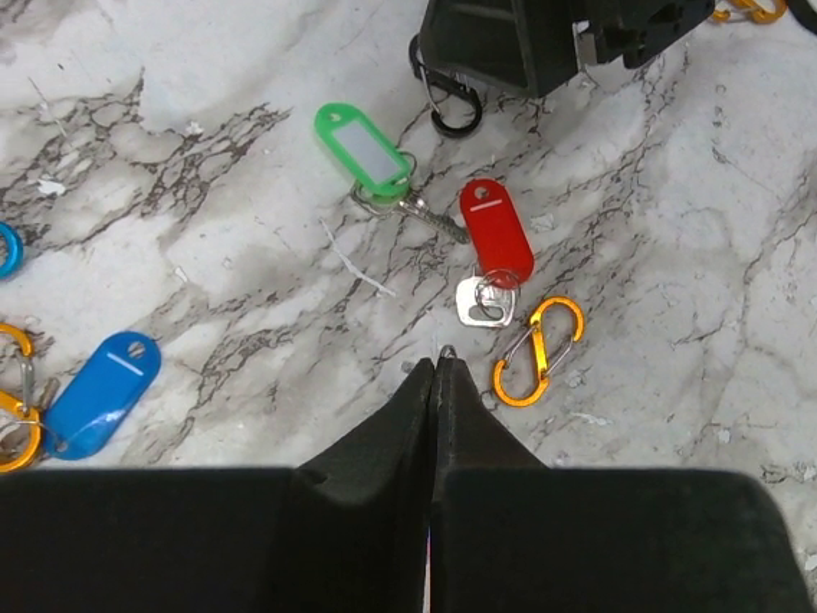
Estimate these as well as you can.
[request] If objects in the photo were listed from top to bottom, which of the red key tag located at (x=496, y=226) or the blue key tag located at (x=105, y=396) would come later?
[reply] the blue key tag
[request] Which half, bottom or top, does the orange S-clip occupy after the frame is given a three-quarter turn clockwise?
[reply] top
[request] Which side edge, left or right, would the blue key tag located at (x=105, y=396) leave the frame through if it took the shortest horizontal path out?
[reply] left
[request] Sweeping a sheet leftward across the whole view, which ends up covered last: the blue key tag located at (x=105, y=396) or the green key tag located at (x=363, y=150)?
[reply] the blue key tag
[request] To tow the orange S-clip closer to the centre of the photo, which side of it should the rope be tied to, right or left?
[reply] left
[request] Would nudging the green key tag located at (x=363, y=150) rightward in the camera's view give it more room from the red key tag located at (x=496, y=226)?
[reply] no
